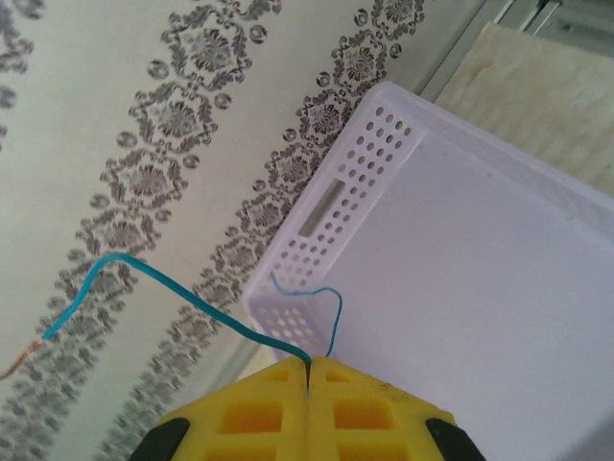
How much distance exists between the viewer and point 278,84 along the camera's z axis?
32.8cm

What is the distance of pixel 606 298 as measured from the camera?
0.250m

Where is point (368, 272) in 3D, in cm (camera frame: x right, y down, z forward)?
(6.3, 3.8, 38.5)

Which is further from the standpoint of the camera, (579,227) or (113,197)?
(113,197)

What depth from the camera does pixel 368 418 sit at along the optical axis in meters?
0.072

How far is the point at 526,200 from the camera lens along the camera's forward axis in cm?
29.5

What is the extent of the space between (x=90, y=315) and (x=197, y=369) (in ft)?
0.635

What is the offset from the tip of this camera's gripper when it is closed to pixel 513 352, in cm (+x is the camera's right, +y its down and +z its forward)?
(15.5, 5.4, 18.9)

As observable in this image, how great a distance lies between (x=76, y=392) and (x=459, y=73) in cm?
54.3

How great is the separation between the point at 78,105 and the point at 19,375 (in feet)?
0.969

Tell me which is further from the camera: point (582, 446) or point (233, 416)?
point (582, 446)

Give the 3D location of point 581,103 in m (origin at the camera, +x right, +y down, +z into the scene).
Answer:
(0.210, -0.100, 0.285)

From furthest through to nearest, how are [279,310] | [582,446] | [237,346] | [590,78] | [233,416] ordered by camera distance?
[237,346] → [279,310] → [590,78] → [582,446] → [233,416]

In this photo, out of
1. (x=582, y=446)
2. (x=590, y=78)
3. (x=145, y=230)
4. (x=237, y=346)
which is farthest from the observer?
(x=237, y=346)

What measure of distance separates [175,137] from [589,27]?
35.5 cm

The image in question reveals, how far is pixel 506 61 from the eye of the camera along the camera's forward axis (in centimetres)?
33.1

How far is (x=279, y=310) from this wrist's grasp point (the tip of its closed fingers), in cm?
31.4

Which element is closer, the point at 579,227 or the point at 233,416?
the point at 233,416

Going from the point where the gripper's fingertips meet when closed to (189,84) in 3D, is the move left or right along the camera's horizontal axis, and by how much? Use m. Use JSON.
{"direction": "left", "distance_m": 0.092}

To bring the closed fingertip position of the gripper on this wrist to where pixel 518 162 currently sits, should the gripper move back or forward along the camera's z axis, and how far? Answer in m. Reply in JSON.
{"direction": "forward", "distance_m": 0.142}

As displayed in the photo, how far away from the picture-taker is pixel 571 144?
284 millimetres

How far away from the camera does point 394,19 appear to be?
0.343 meters

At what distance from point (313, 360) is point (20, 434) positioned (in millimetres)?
524

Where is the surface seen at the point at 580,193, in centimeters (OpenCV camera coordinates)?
(15.1, -2.3, 20.6)

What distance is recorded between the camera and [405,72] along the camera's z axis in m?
0.385

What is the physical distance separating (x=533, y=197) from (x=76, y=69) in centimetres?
34.3

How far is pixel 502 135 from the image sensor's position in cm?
32.1
